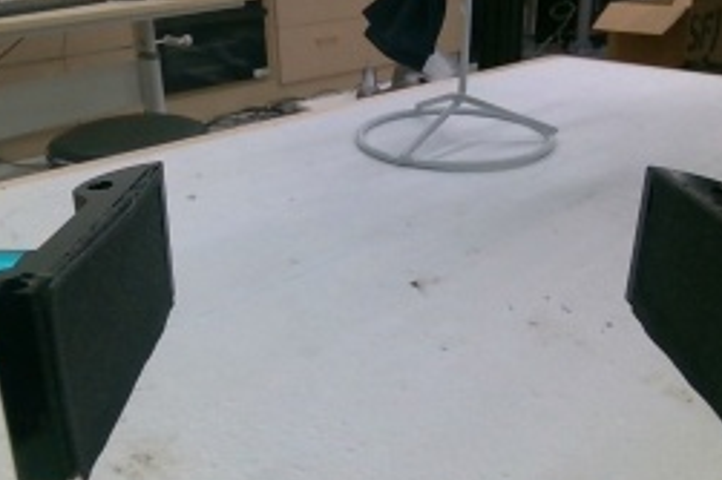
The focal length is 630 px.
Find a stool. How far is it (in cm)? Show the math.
Pixel: (96, 139)
Edges: (48, 150), (191, 118)
Apparent span = sqrt((191 - 48)^2 + (150 - 118)^2) = 147 px
True span ≈ 29.3 cm
Distance from the camera = focal length * true span / apparent span = 630 * 29.3 / 147 = 125.6 cm
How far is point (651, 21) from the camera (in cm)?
213.1
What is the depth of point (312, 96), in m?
3.181
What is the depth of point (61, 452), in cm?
6.7
